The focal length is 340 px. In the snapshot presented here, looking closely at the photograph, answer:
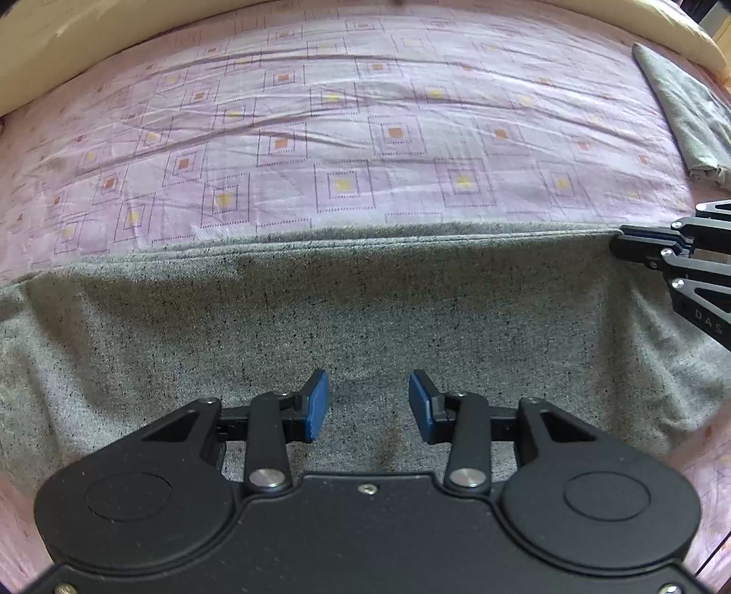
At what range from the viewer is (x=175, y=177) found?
225 millimetres

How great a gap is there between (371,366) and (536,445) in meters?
0.116

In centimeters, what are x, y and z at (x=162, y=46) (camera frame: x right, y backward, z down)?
(-24.8, -26.9, -30.8)

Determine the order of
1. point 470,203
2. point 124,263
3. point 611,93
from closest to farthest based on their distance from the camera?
point 124,263 < point 470,203 < point 611,93

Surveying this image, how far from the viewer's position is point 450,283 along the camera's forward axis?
0.182 m

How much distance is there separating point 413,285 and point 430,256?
0.018 meters

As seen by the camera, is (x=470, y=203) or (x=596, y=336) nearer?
(x=596, y=336)

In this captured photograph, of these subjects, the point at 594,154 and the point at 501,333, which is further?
the point at 594,154

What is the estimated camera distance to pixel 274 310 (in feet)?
0.578

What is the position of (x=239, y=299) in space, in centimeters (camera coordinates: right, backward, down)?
(-6.8, -17.3, -0.1)

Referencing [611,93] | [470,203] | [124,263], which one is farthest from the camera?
[611,93]

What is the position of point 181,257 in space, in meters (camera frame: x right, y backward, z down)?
(-0.102, -0.167, -0.024)

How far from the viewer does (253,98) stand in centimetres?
24.0

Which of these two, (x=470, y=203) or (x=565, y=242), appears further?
(x=470, y=203)

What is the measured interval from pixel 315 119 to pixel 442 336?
18.6 cm

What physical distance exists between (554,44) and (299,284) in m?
0.396

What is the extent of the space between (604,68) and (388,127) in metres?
0.313

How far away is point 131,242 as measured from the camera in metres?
0.213

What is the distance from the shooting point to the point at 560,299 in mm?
183

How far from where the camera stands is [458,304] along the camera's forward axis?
182 mm

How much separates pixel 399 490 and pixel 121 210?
0.286 metres

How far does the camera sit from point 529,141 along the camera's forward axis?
0.756 feet

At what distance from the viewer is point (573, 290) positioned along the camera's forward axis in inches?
7.23
